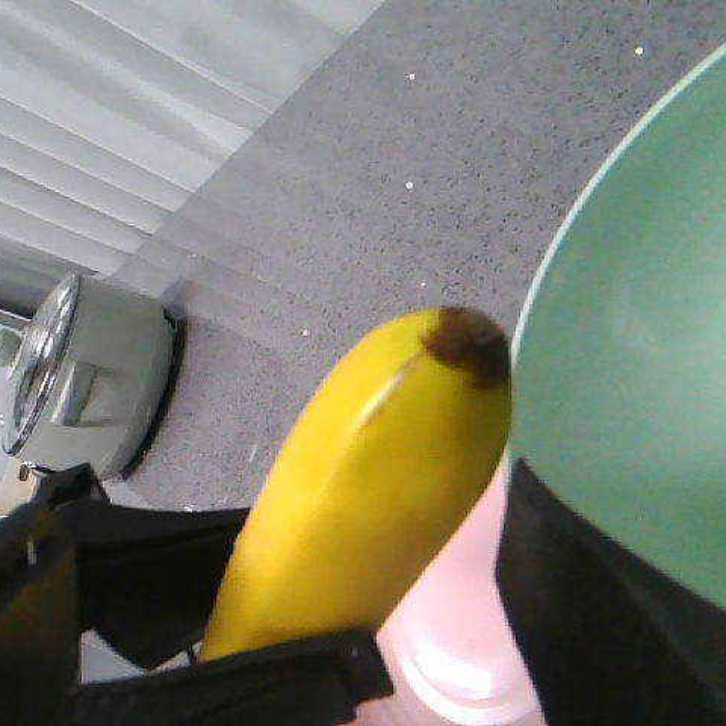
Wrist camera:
So how far away from us is the banana in this picture, in cm? Digits only.
13.2
How far should the jaws open to grab the banana, in cm? Digits only.
3.7
